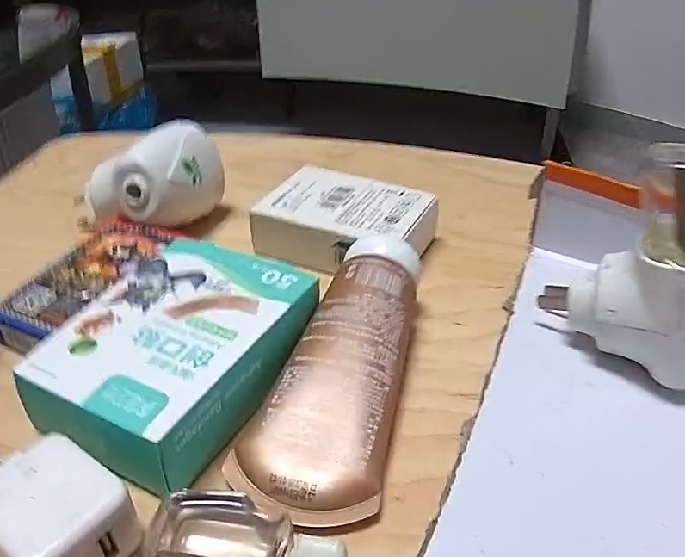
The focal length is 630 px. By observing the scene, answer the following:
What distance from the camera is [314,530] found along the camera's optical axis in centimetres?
19.4

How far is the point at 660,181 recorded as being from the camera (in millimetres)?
228

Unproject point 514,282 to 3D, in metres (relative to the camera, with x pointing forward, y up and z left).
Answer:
(0.312, 0.000, -0.085)

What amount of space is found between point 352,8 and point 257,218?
3.288 feet

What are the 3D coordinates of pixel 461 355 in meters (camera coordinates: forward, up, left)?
(0.265, -0.031, -0.050)

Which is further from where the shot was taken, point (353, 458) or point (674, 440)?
point (674, 440)

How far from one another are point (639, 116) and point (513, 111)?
358 mm

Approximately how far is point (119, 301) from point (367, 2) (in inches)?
42.79

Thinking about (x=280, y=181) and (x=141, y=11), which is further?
(x=141, y=11)

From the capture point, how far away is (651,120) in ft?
5.25

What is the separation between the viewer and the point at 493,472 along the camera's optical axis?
0.701 feet

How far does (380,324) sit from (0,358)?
16.7 centimetres

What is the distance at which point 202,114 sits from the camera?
161.7cm

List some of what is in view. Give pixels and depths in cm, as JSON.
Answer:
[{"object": "plug-in diffuser", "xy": [656, 314], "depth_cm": 22.9}]

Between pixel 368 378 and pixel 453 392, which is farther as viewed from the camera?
pixel 453 392

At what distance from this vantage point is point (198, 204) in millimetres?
330

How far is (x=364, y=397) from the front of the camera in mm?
215

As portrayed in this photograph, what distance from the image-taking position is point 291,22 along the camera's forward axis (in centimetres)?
121.3
